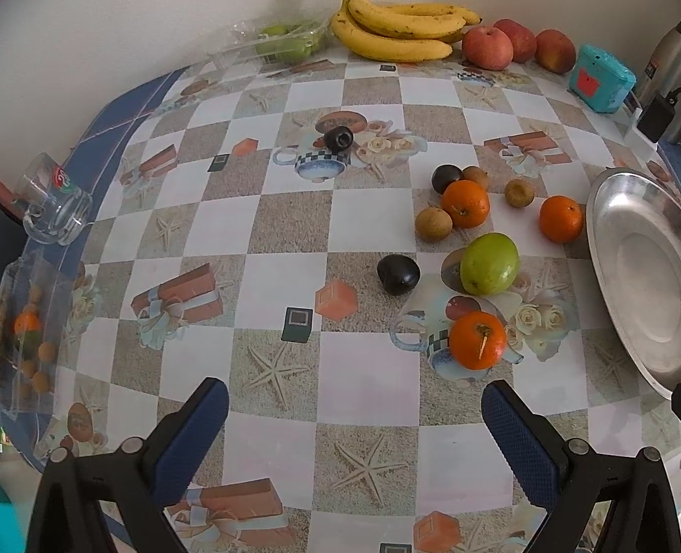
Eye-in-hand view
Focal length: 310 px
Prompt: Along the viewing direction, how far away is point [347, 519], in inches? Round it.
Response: I'd say 6 in.

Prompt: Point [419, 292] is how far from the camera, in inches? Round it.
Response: Its depth is about 8 in.

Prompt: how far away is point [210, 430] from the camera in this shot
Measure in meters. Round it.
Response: Depth: 0.09 m.

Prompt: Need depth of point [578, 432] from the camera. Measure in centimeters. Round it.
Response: The camera is 15 cm from point [578, 432].

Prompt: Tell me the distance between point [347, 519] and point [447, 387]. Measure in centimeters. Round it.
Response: About 11 cm.

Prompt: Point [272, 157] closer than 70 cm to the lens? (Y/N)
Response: Y

